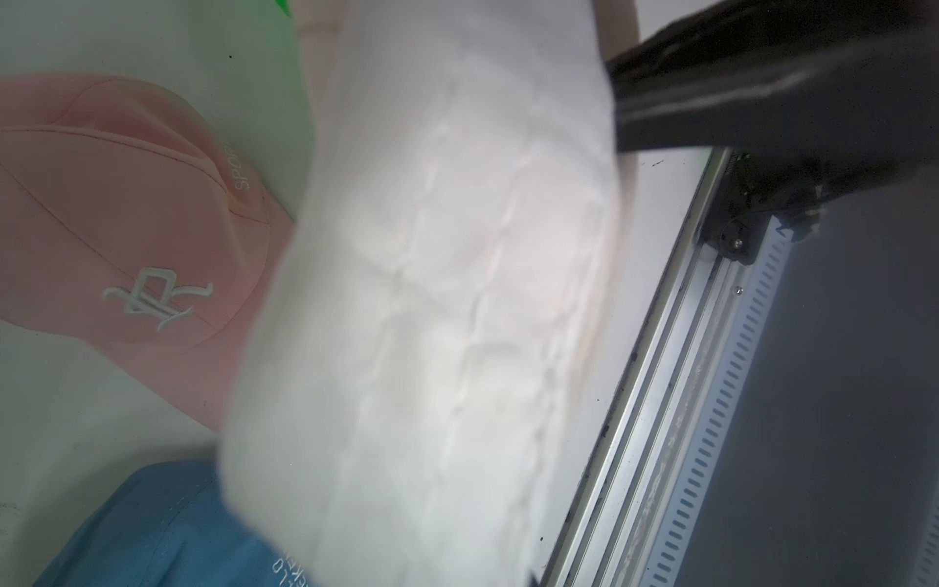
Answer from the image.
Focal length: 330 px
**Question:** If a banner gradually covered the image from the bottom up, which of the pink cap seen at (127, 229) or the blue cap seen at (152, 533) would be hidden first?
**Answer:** the blue cap

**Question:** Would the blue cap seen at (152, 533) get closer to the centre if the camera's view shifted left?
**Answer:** yes

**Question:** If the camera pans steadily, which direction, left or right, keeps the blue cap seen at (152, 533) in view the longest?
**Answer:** left

